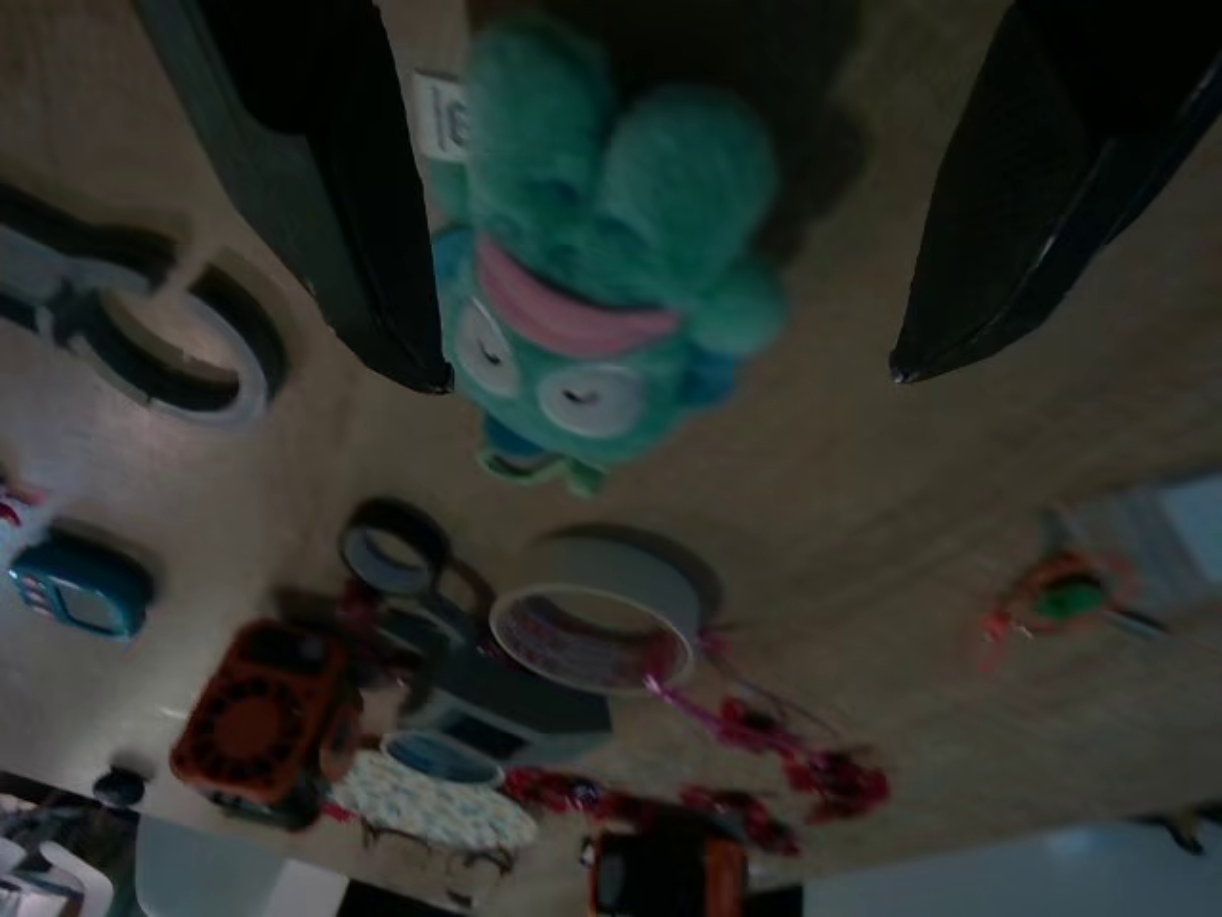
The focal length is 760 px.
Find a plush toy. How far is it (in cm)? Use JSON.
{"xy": [608, 297], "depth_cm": 14.6}
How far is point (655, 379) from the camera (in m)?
0.164
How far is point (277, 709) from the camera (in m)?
0.368
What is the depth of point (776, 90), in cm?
15.6
